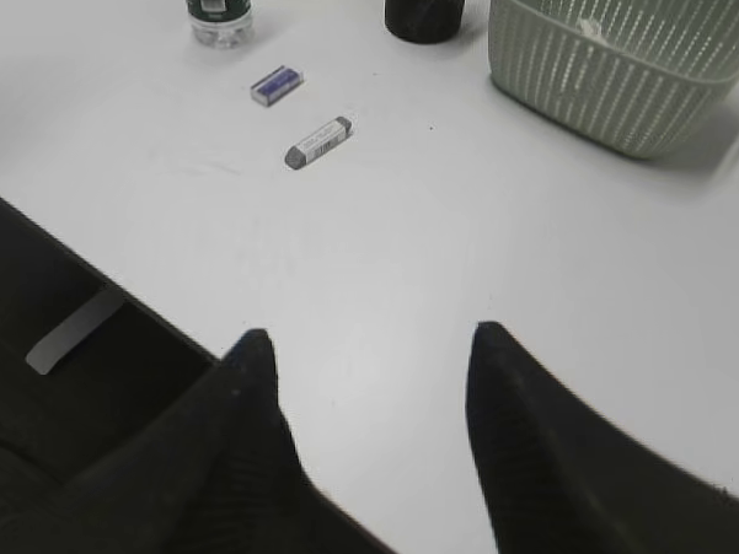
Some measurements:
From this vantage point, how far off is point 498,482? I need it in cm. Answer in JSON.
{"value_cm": 10.2}
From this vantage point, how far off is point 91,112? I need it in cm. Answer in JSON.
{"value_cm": 50.7}
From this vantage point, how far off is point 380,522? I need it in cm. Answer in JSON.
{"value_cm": 32.7}
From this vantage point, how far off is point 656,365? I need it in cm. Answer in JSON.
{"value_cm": 38.1}
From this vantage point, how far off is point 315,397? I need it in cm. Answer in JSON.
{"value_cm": 36.6}
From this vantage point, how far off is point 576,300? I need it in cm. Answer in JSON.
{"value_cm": 40.8}
